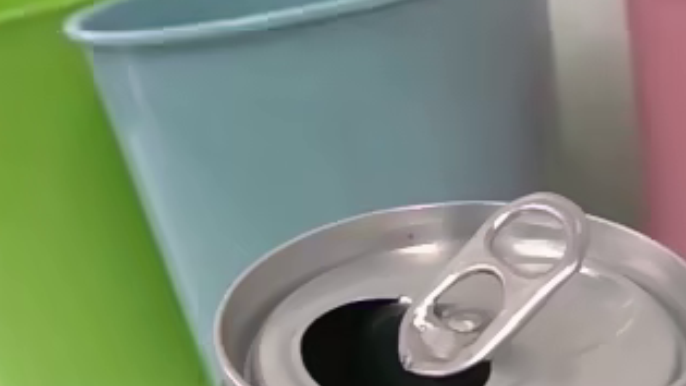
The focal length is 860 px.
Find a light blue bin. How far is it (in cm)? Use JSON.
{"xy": [236, 116], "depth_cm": 23.6}
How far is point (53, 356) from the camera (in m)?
0.392
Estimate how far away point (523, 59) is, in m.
0.264
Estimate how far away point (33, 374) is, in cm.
39.7
